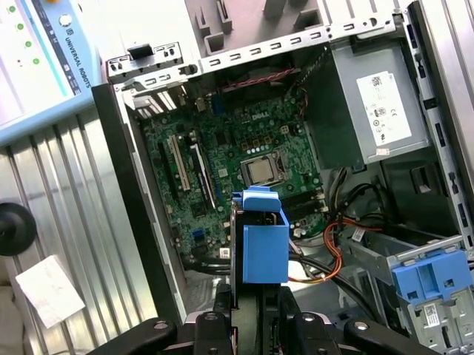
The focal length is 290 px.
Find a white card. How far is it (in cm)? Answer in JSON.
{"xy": [45, 284], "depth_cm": 45.5}
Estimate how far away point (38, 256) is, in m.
0.458
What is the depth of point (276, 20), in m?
0.472
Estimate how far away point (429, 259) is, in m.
0.317
